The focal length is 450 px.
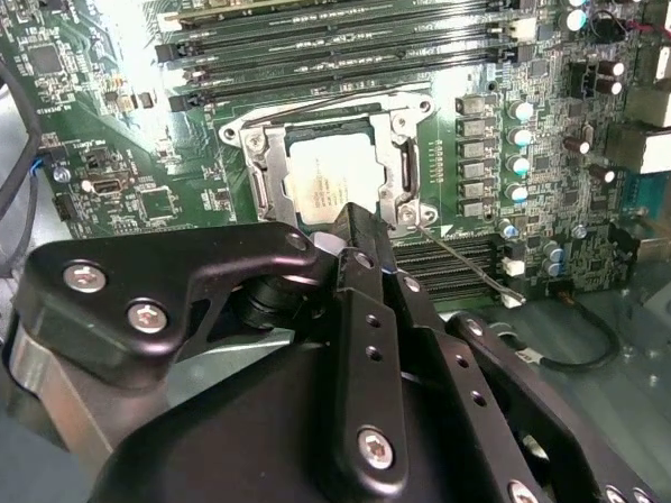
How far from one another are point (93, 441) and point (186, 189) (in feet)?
0.595

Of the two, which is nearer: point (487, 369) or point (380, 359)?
point (380, 359)

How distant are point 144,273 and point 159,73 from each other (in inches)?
6.31

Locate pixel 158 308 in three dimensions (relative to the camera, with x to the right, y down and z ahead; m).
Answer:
(-0.029, 0.009, 0.072)

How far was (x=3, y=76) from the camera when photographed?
0.195 metres

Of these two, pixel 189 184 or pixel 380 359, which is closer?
pixel 380 359

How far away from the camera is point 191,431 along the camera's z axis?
0.196 feet

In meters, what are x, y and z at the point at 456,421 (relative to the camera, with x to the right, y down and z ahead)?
(0.022, 0.030, 0.079)

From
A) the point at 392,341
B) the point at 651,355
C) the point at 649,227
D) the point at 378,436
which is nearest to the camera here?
the point at 378,436

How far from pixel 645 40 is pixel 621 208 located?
0.084m

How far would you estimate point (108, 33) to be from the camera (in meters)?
0.195

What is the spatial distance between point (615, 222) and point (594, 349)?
71mm

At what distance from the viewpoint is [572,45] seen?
20.5 centimetres

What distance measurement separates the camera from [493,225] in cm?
24.4

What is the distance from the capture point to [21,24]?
0.192m

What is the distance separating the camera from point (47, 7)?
0.622 feet

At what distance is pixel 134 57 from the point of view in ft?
0.656

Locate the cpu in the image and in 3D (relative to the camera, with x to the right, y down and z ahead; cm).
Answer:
(328,189), at (-0.4, -3.1, 22.2)
